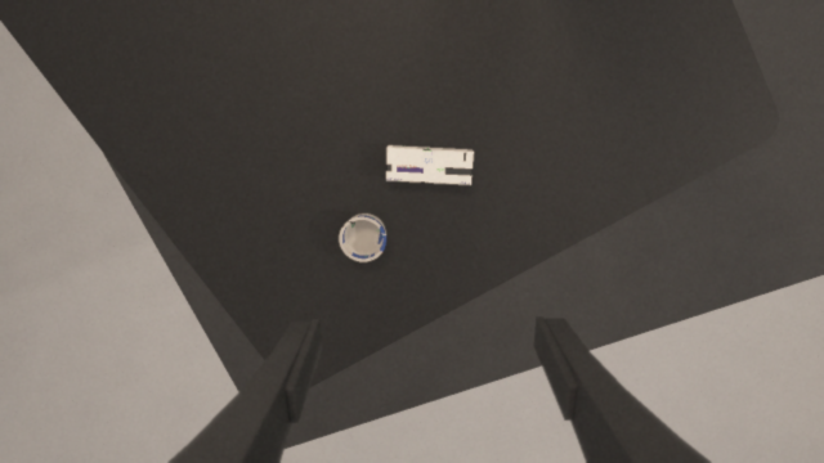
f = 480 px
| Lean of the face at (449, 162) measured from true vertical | 90° |
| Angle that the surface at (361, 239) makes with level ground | 0° |
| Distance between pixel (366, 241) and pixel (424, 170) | 8 centimetres |
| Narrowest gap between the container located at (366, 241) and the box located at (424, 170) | 3 centimetres |
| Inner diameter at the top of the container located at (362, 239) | 3 centimetres |
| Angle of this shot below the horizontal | 74° |
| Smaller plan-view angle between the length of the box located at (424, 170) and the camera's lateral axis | 3° |
